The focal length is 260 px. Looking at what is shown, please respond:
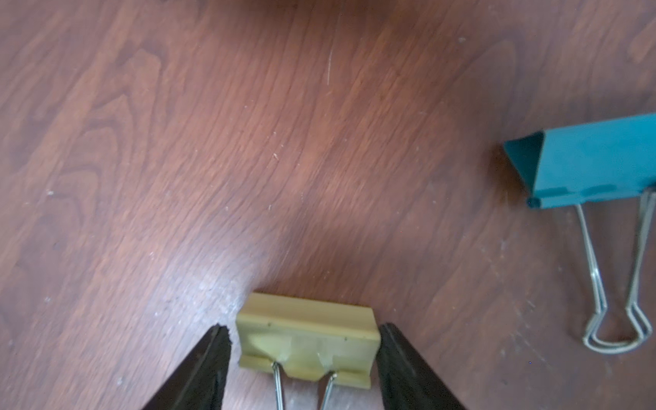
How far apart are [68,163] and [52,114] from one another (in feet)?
0.075

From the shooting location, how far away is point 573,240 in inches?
4.36

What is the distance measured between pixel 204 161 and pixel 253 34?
0.056 meters

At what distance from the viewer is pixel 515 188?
110 millimetres

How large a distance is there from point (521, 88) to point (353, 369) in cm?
12.2

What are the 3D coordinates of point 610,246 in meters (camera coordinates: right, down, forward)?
(0.108, 0.015, 0.111)

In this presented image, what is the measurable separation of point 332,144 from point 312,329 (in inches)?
2.61

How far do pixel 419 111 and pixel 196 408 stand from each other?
0.118m

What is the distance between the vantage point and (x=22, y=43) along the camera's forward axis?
10.5 centimetres

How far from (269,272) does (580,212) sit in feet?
0.408

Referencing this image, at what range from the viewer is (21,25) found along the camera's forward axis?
0.105 metres

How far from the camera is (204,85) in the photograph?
0.351 ft

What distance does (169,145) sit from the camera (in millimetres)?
107

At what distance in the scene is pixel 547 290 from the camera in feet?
0.361

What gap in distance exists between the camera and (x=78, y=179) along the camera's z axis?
0.347ft

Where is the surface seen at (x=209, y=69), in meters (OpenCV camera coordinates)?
(-0.052, -0.056, 0.107)

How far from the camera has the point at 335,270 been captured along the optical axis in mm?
108

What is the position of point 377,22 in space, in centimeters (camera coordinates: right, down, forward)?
(2.0, -7.2, 10.9)
